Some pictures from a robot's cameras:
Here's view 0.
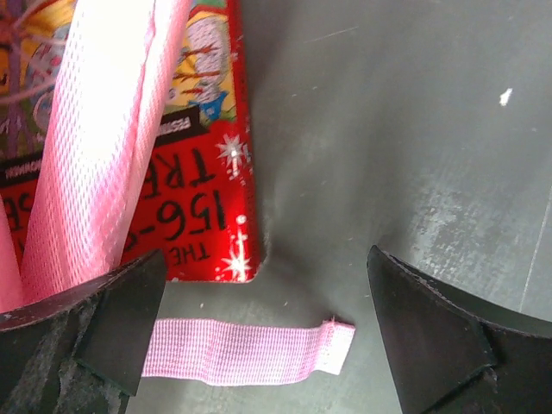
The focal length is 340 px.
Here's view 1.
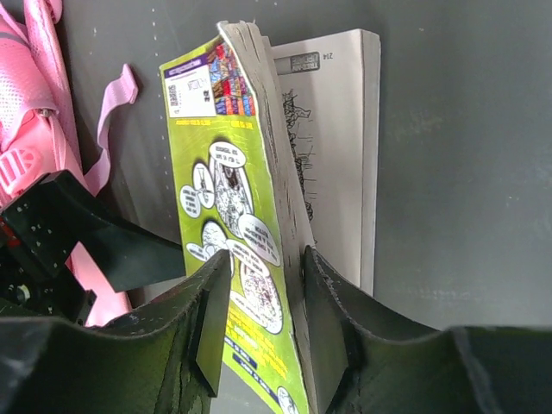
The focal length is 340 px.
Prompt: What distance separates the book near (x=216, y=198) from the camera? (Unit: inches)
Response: The depth is 7 inches.

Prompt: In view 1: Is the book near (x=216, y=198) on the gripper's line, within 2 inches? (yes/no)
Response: Yes

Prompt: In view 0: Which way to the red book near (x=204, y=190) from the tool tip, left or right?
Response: Left, that's it.

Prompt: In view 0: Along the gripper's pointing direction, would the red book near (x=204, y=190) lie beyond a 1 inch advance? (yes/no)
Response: No

